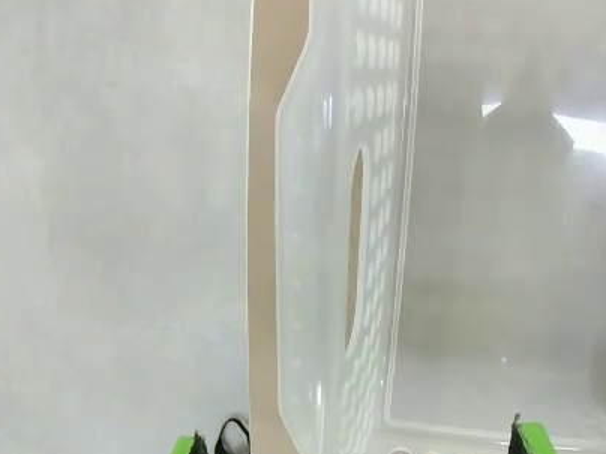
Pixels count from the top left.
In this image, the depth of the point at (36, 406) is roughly 1.6 m.
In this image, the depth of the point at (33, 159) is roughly 1.3 m.
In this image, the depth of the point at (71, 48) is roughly 1.2 m.
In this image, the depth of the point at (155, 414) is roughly 1.4 m.
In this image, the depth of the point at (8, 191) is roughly 1.3 m.
